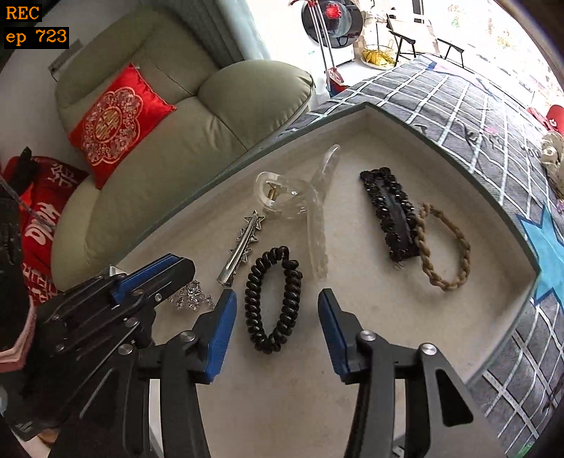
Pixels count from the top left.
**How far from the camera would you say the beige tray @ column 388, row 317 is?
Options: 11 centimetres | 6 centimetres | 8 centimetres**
11 centimetres

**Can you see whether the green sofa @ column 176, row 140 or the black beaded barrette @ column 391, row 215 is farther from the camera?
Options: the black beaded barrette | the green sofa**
the green sofa

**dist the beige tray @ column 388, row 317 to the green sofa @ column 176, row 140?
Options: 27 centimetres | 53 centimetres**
53 centimetres

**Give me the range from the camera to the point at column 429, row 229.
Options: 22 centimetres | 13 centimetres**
13 centimetres

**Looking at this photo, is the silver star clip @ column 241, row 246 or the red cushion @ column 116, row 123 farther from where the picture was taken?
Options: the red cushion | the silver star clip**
the red cushion

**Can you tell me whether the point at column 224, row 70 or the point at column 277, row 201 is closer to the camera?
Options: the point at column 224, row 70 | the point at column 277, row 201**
the point at column 277, row 201

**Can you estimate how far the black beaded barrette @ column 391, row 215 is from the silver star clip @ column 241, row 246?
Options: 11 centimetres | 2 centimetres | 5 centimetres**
11 centimetres

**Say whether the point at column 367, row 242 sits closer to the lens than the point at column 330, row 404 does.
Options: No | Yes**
No

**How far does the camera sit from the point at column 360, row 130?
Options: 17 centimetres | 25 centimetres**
17 centimetres

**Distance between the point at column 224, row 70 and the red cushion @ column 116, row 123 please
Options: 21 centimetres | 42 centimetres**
42 centimetres

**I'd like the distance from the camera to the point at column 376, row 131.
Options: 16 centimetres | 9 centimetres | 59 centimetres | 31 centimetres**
16 centimetres

